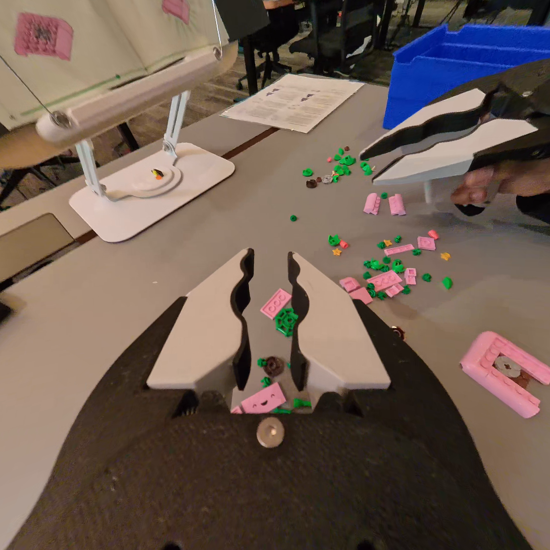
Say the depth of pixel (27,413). 18.9 centimeters
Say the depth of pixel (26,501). 15.7 centimeters
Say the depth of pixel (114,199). 34.3 centimeters
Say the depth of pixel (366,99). 50.7 centimeters
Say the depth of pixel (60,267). 28.1 centimeters
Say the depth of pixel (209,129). 47.8 centimeters
